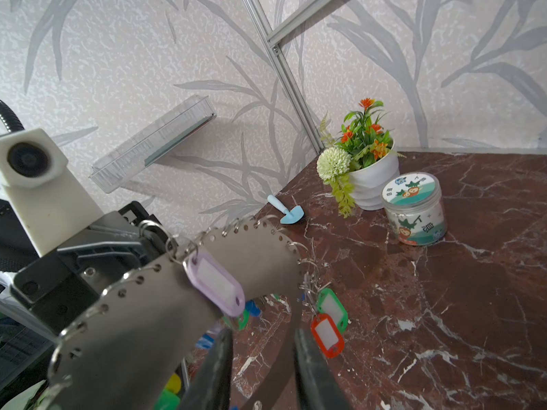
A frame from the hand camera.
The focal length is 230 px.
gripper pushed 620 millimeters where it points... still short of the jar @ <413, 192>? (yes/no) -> no
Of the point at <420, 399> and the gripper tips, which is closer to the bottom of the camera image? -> the point at <420, 399>
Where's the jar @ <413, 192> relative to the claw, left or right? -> right
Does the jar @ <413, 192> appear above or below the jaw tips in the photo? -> above
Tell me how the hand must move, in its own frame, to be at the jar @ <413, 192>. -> right by 249 millimeters, down by 60 millimeters and forward by 275 millimeters
